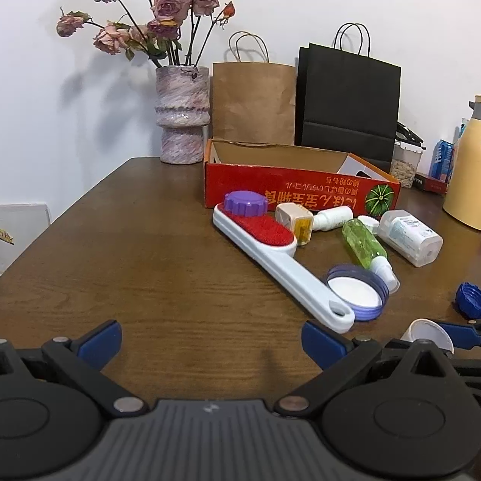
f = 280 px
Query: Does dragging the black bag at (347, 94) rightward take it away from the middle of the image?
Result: yes
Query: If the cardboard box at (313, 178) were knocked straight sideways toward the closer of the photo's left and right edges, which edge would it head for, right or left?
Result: right
